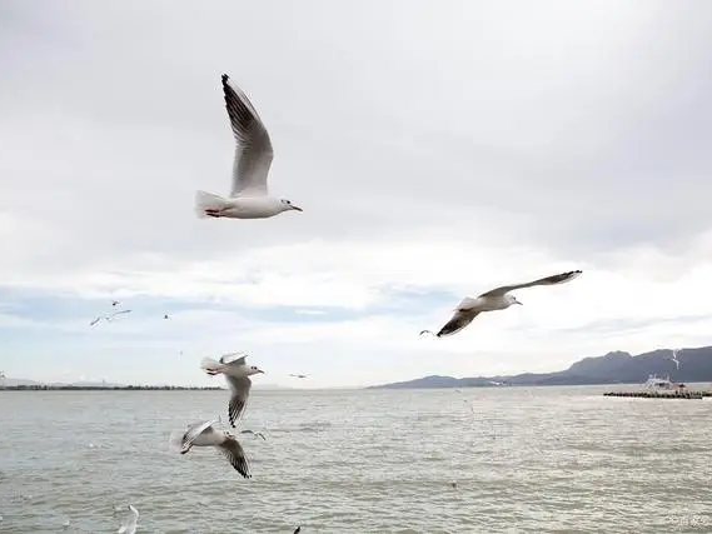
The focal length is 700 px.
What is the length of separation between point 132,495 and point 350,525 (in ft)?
26.3

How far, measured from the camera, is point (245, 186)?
282 inches

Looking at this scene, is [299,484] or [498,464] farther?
[498,464]

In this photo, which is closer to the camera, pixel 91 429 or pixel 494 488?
pixel 494 488

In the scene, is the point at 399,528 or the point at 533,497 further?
the point at 533,497

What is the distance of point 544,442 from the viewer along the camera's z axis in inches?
1438

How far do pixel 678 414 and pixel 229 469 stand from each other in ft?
157

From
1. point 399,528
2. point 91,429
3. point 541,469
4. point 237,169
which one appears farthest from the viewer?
point 91,429

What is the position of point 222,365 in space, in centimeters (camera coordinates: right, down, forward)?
(-164, 121, 857)

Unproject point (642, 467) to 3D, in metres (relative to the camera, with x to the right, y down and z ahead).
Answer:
(11.02, 7.70, 26.57)

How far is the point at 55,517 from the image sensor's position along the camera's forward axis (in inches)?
718

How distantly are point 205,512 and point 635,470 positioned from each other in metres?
15.9

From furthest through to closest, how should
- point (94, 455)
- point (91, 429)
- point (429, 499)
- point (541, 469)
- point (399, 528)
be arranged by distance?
point (91, 429), point (94, 455), point (541, 469), point (429, 499), point (399, 528)

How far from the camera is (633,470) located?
84.1 feet

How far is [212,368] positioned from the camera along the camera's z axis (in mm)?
8506

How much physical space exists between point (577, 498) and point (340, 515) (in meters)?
7.16

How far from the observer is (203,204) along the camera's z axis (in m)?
6.56

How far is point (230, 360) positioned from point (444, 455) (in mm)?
24308

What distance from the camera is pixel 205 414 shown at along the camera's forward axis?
78369mm

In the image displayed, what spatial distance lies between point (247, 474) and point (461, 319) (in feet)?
11.5

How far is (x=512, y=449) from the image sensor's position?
33265 mm

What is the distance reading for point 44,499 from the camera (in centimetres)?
2054

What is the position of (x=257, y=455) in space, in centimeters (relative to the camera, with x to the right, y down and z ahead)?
(-449, 858, 3182)
